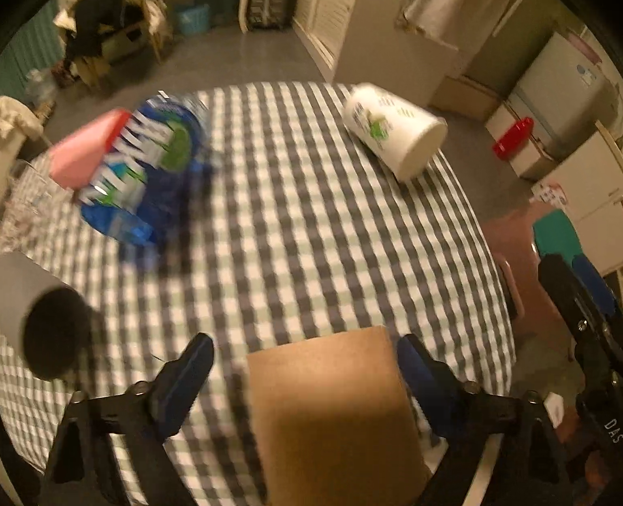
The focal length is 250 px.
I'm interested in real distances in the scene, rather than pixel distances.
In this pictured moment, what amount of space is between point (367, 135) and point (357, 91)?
4.6 cm

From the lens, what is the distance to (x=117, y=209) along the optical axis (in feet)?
0.34

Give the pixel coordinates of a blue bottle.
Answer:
[148, 165]

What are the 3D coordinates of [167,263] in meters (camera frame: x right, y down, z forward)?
(-0.101, 0.006, 0.155)

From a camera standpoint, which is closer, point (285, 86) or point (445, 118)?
point (285, 86)

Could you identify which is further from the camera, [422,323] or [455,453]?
[422,323]

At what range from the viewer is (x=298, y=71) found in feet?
3.74

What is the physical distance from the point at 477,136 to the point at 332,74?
995 mm

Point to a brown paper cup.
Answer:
(335,421)

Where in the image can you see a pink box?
[86, 149]

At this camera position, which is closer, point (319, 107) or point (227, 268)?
point (227, 268)

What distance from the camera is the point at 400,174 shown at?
19.5 cm

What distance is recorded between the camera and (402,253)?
0.19 meters

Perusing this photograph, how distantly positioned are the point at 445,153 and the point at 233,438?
1330 millimetres

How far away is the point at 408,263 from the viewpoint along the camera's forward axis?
18.5 cm

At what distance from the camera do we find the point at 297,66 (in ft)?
3.83

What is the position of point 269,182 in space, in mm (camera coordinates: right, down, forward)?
(-33, -57, 193)

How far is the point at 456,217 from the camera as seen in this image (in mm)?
213

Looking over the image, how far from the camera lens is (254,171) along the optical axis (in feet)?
0.64

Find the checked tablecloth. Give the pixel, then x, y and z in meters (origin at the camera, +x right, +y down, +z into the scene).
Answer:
(306, 242), at (-0.003, -0.007, 0.179)

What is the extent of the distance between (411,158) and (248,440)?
0.24 m
